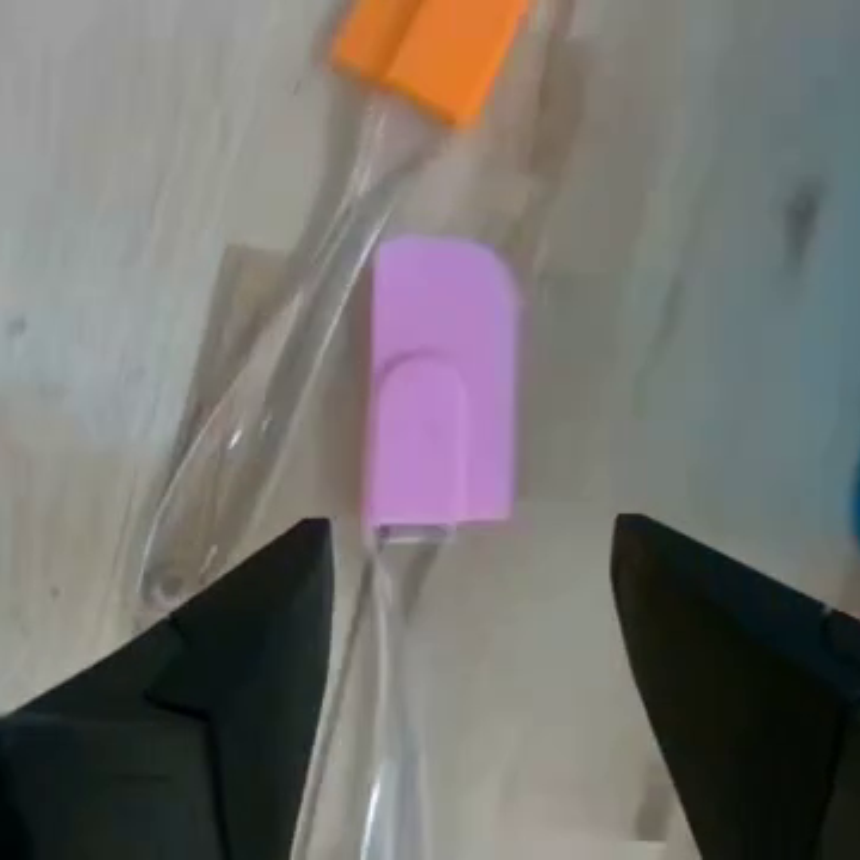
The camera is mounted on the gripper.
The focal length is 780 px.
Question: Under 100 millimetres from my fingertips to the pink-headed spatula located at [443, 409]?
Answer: yes

